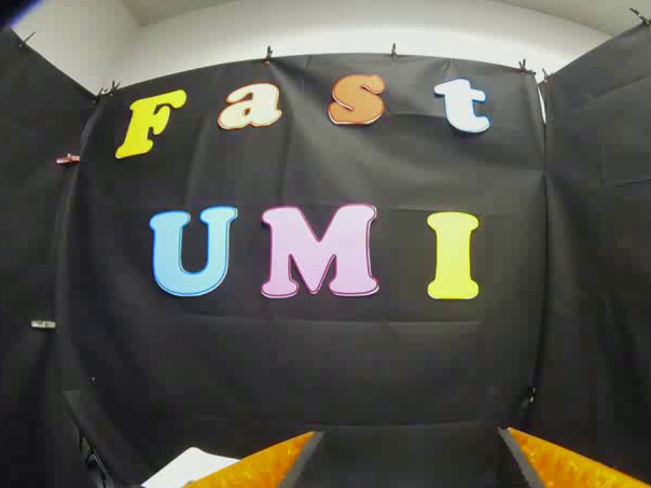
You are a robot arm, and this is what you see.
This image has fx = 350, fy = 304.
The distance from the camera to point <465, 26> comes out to 1.208 m.
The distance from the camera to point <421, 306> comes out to 1.026 m.
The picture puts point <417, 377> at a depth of 0.995 m.
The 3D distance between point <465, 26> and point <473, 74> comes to 0.406 m.
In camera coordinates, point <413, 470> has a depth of 0.948 m.
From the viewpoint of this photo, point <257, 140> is 1.157 m away.
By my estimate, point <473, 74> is 1.135 m from the camera.
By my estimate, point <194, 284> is 1.101 m from the camera.
